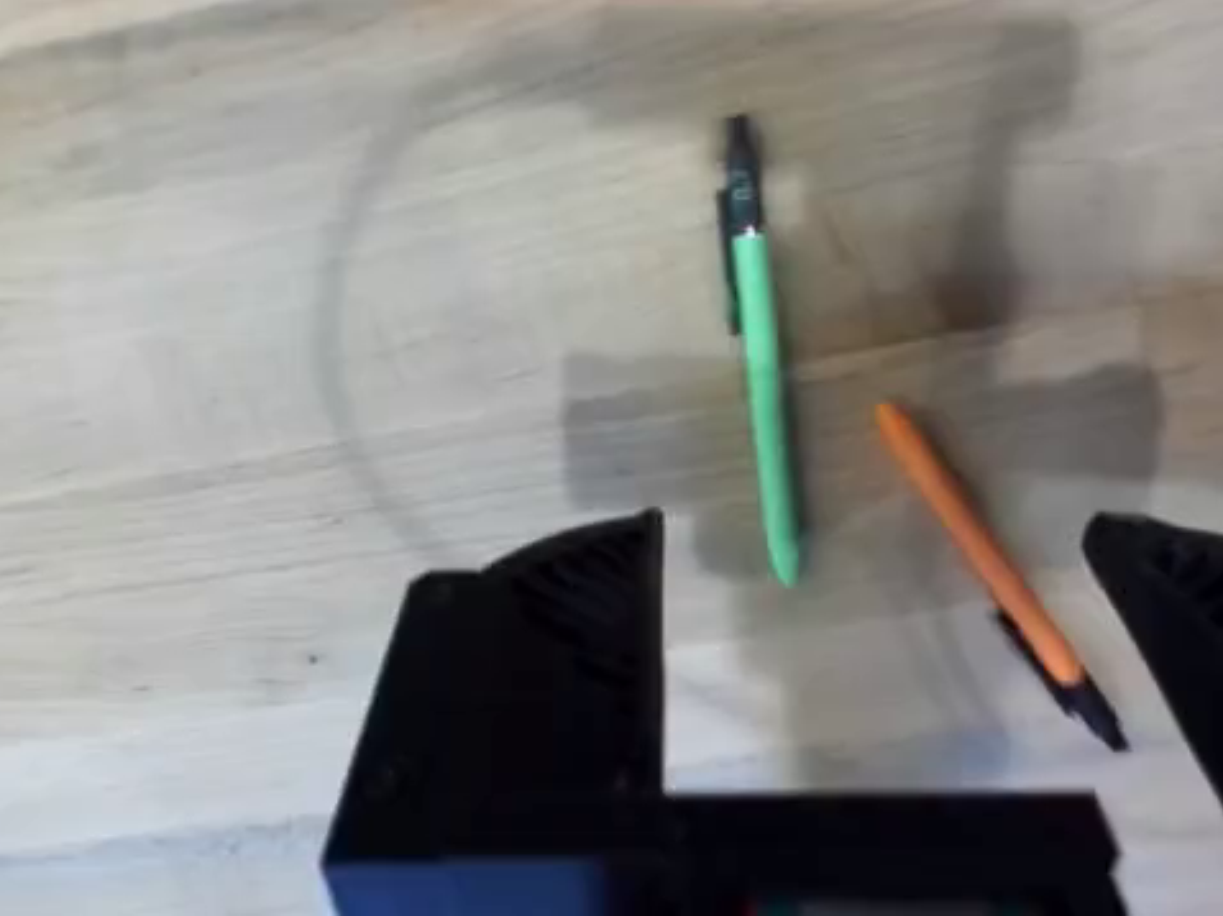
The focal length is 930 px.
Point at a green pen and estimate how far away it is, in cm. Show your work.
Location: (740, 211)
Endpoints: (731, 119), (782, 582)
Size in the image = sqrt((782 - 731)^2 + (582 - 119)^2) = 466 px
True size ≈ 14.6 cm
Depth = focal length * true size / size in the image = 930 * 14.6 / 466 = 29.1 cm
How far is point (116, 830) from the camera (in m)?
0.361
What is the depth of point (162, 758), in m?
0.350
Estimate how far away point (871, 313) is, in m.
0.290
